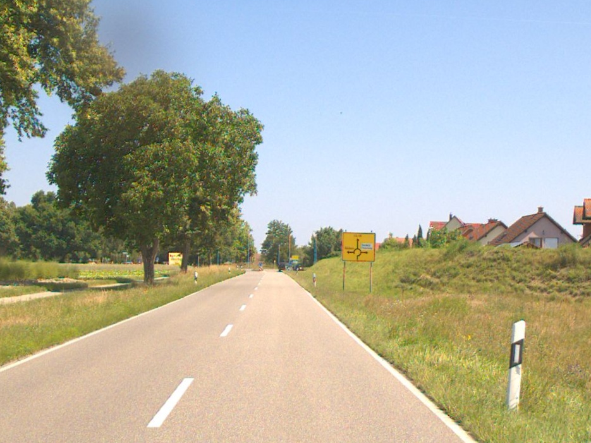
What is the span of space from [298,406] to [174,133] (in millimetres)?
45307

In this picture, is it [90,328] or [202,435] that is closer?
[202,435]

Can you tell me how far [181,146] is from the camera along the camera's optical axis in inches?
2110

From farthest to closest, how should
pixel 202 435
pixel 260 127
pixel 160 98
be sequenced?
pixel 260 127 → pixel 160 98 → pixel 202 435

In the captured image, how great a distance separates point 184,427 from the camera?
9.24 metres

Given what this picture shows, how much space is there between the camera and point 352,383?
43.0ft

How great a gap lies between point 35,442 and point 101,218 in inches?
1981

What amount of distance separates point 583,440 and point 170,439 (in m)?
3.43

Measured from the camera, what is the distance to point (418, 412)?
10.7m

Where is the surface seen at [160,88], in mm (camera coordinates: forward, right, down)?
(56826, -7447, -7016)

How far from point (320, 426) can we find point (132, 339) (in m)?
11.4

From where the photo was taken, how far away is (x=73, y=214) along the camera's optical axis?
200 ft

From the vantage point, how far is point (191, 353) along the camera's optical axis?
55.7ft

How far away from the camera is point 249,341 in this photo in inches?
771

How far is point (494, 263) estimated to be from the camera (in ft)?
178

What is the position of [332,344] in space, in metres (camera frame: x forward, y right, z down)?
(19.97, 0.72, 2.30)

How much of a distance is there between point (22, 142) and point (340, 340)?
335 inches

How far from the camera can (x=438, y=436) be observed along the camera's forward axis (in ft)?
29.8

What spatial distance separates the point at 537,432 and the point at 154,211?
4668 cm

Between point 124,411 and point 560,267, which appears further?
point 560,267

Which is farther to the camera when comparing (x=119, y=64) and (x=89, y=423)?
(x=119, y=64)

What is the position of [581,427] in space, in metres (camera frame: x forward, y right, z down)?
(8.75, 2.47, 1.70)

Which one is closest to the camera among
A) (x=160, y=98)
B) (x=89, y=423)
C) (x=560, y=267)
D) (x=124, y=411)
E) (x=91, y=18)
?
(x=89, y=423)
